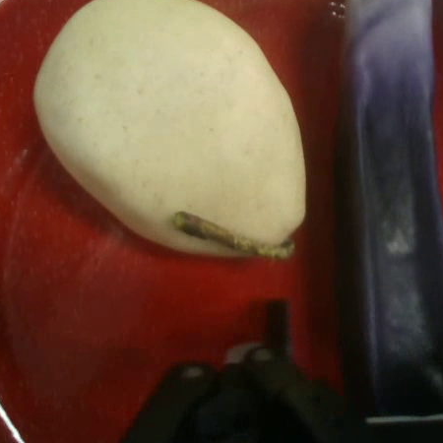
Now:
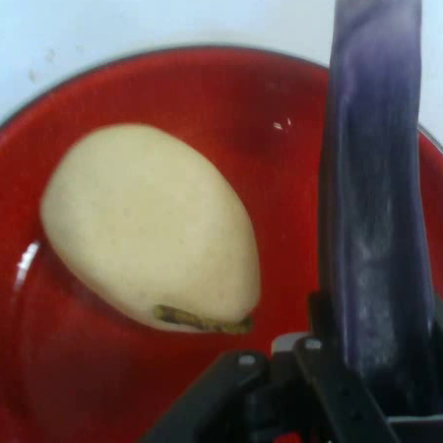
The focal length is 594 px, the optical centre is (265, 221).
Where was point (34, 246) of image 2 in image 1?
[29, 149]
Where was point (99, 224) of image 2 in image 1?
[105, 107]
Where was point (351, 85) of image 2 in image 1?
moved
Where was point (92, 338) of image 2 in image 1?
[97, 262]
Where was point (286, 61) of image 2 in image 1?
out of view
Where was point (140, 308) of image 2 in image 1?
[156, 218]
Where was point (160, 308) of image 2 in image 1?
[182, 216]
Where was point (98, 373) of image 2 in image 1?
[104, 304]
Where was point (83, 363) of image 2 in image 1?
[86, 291]
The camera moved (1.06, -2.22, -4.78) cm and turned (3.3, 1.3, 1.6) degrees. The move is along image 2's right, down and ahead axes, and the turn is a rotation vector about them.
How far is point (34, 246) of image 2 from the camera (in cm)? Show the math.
In image 1: (29, 149)
Lens distortion: small
Without the rotation = (29, 149) rotated by (-3.3, -1.3, -1.6) degrees = (13, 190)
Shift in y = 190 - 246 = -56 px
Pixels from centre = 190 - 221 = -31 px
Depth = (focal length · move down - pixels from centre · move ahead) / shift = (594 · (-2.22) - (-31) · (-4.78)) / (-56) = (-1318.68 - 148.18) / (-56) = -1466.86 / (-56) = 26.2 cm
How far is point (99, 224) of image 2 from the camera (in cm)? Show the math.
In image 1: (105, 107)
Lens distortion: small
Without the rotation = (105, 107) rotated by (-3.3, -1.3, -1.6) degrees = (89, 146)
Shift in y = 146 - 224 = -78 px
Pixels from centre = 146 - 221 = -75 px
Depth = (focal length · move down - pixels from centre · move ahead) / shift = (594 · (-2.22) - (-75) · (-4.78)) / (-78) = (-1318.68 - 358.5) / (-78) = -1677.18 / (-78) = 21.5 cm
